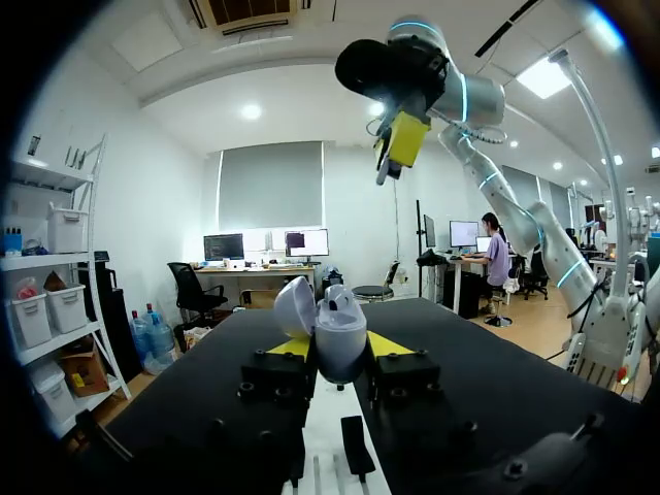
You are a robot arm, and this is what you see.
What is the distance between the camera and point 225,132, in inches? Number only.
86.1
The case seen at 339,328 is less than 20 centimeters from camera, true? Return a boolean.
true
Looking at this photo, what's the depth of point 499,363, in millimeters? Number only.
258
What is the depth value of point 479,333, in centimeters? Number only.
39.0
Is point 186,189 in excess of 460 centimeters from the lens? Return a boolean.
false
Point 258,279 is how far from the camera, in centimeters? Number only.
245.4
